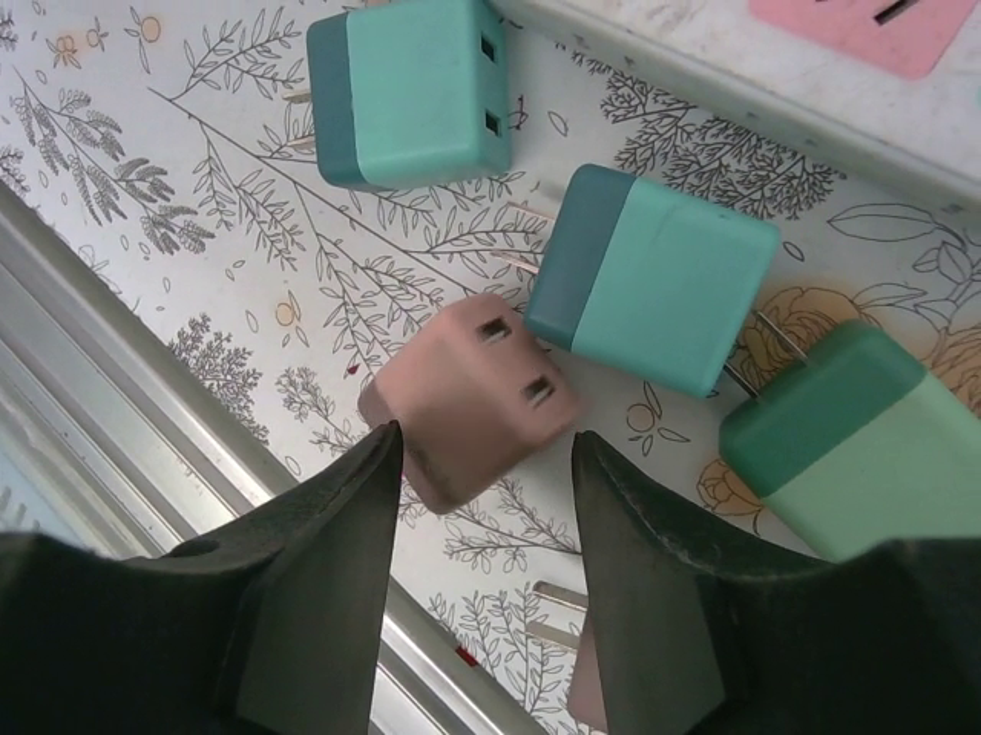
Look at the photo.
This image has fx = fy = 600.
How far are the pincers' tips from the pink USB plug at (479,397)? 0.6 inches
